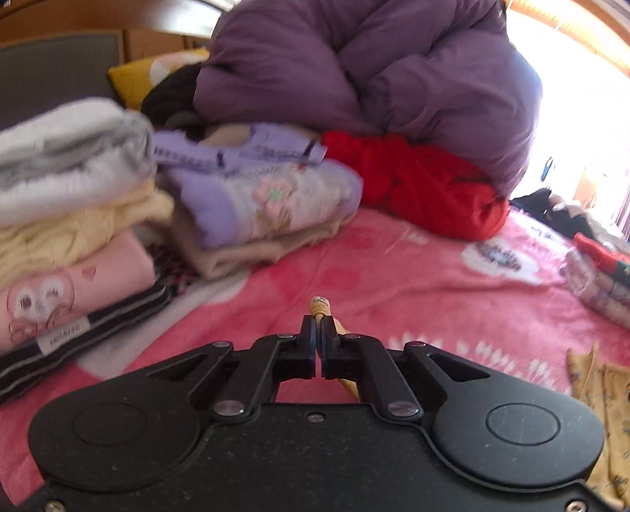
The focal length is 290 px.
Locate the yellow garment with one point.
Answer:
(319, 306)

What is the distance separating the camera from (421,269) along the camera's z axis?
36.6 centimetres

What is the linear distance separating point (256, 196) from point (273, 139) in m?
0.181

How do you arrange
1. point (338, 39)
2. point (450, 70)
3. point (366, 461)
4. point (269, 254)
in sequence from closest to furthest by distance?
point (366, 461) → point (269, 254) → point (450, 70) → point (338, 39)

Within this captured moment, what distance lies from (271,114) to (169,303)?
0.387 metres

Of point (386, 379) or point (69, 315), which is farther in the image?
point (69, 315)

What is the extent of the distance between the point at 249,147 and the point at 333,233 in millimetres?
174

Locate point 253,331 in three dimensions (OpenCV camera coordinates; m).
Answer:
(-0.052, 0.063, 0.234)

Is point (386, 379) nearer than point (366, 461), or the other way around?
point (366, 461)

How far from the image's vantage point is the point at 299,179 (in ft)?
1.017

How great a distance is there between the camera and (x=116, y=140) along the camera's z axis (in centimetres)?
15.8

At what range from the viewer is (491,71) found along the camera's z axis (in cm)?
39.6

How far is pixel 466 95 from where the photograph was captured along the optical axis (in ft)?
1.370

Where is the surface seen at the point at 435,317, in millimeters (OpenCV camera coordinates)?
(130, 69, 298)

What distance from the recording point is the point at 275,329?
0.783 ft

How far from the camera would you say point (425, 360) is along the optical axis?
0.083m

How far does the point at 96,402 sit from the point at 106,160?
0.168 m

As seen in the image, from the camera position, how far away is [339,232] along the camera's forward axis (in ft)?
1.356
